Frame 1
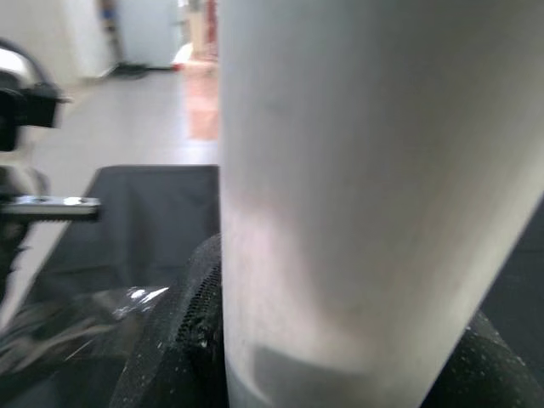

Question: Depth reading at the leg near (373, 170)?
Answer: About 4.5 cm.

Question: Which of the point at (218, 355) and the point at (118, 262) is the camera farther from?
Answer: The point at (118, 262).

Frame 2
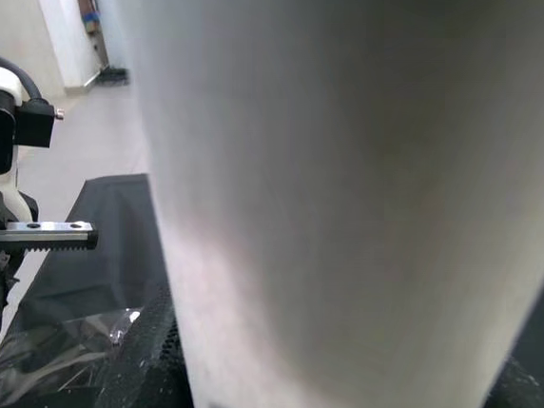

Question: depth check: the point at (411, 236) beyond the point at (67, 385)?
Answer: No.

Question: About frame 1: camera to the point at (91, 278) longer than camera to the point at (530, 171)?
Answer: Yes.

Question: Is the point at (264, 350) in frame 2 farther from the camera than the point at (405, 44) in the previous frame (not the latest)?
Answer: Yes.

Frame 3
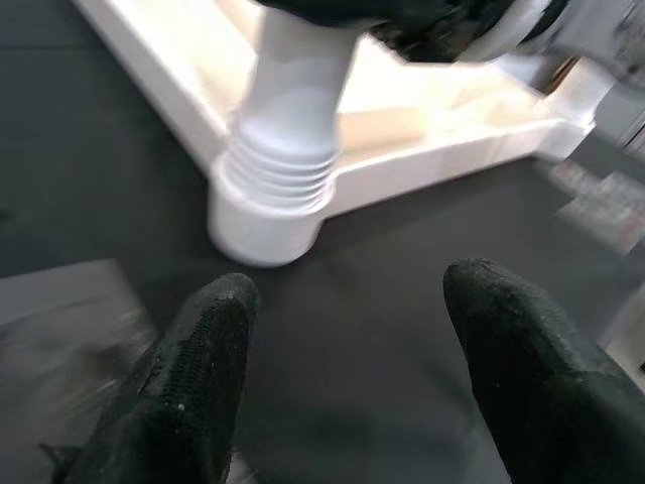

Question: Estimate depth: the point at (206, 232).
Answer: About 21.7 cm.

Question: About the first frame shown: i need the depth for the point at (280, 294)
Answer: About 5.6 cm.

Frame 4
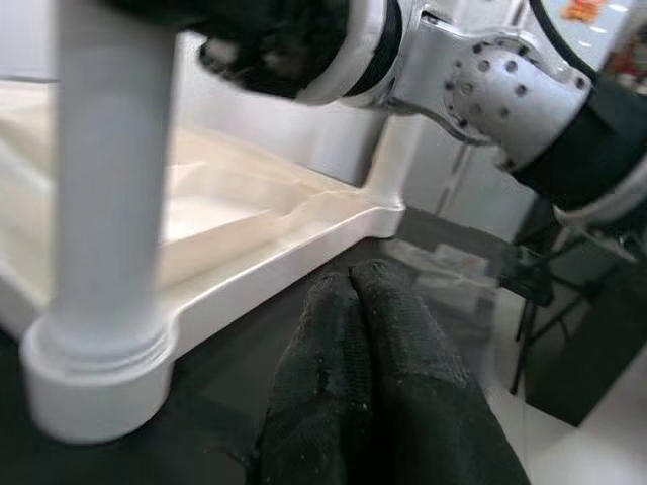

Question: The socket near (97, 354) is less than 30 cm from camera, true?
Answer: Yes.

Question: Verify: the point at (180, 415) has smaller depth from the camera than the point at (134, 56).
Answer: No.

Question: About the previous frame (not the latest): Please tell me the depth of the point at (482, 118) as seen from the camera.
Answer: About 40.8 cm.

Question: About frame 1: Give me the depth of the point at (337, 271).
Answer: About 5.2 cm.

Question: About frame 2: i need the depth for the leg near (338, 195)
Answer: About 4.8 cm.

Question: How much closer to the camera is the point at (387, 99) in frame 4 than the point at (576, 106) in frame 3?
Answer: 19.7 cm.

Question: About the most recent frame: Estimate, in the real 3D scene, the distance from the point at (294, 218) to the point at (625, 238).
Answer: About 26.3 cm.

